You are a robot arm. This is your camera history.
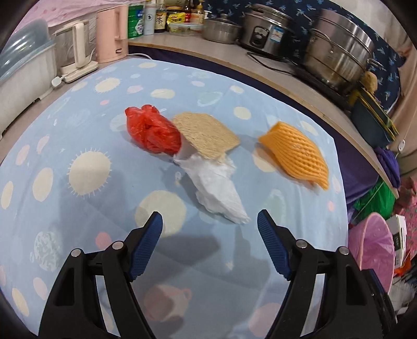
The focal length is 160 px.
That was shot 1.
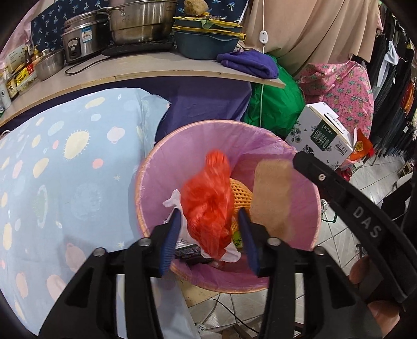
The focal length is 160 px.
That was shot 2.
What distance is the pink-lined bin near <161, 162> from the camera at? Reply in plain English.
Judging by eye, the pink-lined bin near <161, 162> is 21.1 cm from the camera.

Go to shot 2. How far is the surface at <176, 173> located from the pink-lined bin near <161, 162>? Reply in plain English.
The distance of the surface at <176, 173> from the pink-lined bin near <161, 162> is about 3.9 cm.

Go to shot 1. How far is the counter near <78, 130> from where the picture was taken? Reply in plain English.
The camera sees the counter near <78, 130> at a depth of 18.7 cm.

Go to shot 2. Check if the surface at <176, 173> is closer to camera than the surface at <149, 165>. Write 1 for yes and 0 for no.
0

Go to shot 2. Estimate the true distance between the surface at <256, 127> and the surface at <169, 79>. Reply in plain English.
The estimated distance from the surface at <169, 79> to the surface at <256, 127> is 35.3 cm.

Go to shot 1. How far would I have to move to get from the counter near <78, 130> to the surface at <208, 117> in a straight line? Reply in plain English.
The estimated distance from the surface at <208, 117> to the counter near <78, 130> is 20.9 cm.

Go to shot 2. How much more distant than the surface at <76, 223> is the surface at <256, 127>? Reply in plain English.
The depth of the surface at <256, 127> minus the depth of the surface at <76, 223> comes out to 10.8 cm.

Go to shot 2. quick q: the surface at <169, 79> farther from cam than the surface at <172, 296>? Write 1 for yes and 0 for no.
1

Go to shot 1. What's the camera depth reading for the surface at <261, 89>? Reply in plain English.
The surface at <261, 89> has a depth from the camera of 38.6 cm.

